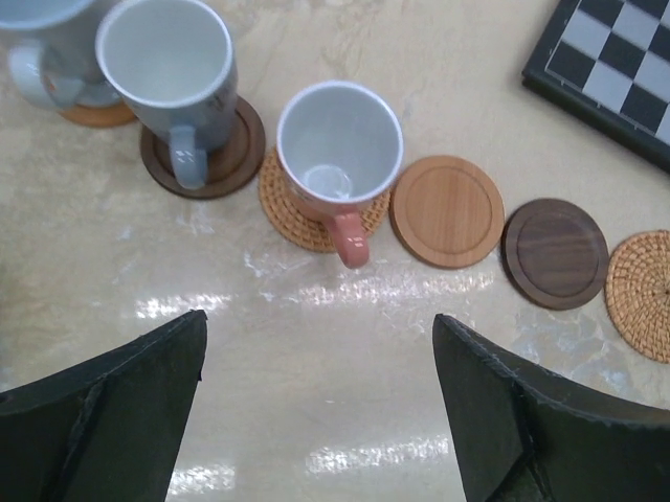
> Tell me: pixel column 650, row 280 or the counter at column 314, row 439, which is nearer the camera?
the counter at column 314, row 439
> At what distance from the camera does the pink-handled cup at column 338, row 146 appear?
26.9cm
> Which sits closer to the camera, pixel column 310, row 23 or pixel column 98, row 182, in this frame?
pixel column 98, row 182
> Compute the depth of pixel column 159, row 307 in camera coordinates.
27.7cm
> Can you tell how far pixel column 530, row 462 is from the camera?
7.5cm
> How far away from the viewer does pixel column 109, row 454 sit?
8.4cm
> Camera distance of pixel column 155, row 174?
28.8cm
